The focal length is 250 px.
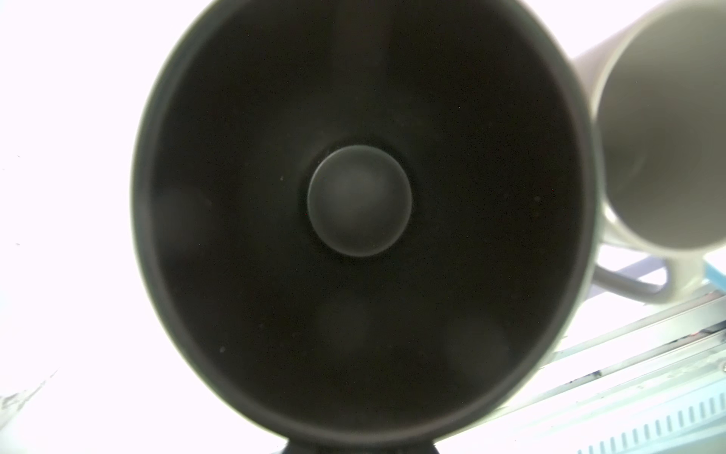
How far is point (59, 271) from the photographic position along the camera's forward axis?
0.606 ft

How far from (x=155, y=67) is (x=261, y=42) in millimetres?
174

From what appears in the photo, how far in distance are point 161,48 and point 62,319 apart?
198 mm

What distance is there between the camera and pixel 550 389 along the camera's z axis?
0.735ft

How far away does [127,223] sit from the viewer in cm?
18.4

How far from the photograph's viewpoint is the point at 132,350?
0.194 meters

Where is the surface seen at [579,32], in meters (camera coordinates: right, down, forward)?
(0.162, -0.130, 0.187)

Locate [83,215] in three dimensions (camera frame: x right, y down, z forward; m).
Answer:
(-0.197, -0.004, 0.182)

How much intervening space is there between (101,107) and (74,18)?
0.177ft

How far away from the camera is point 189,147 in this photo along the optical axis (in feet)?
0.193

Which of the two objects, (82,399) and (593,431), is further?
(593,431)

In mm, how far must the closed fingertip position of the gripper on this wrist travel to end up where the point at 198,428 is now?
200

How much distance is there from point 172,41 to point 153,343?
206 mm

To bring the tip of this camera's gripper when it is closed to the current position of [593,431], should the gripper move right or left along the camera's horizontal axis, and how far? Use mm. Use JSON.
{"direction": "right", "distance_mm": 209}

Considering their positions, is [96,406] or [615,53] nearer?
[615,53]

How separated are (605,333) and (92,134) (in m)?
0.428

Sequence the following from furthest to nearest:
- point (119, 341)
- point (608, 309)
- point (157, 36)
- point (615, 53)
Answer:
point (608, 309) → point (119, 341) → point (157, 36) → point (615, 53)

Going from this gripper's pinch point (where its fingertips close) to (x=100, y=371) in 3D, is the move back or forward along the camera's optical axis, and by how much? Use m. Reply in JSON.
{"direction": "forward", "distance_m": 0.099}

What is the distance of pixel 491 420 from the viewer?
223 millimetres

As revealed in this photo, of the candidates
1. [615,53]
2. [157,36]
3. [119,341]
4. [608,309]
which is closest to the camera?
[615,53]

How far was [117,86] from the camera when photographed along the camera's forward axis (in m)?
0.174

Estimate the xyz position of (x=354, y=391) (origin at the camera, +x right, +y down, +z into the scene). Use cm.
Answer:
(-0.1, 3.8, 6.1)

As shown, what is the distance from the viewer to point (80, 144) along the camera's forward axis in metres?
0.177

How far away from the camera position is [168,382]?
0.199m

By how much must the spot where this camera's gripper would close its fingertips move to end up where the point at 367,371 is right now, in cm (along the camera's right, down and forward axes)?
(0.2, -1.4, -3.0)

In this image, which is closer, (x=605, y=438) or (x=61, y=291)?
(x=61, y=291)

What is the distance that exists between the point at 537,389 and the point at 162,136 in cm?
30.3
